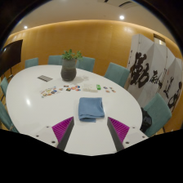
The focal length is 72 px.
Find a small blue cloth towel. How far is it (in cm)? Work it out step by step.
Pixel: (90, 108)
Opposite edges: (78, 109), (103, 109)
Size in pixels = 103 - 78 = 25 px
Real size ≈ 17.5 cm
Depth = focal length × real size / size in pixels = 72 × 17.5 / 25 = 50.4 cm
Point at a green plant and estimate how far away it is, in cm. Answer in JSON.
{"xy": [69, 67], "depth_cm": 77.5}
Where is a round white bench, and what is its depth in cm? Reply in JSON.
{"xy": [32, 102], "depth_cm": 46.1}
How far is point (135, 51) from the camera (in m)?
1.126
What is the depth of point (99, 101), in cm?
54.0
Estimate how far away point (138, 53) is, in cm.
103.8
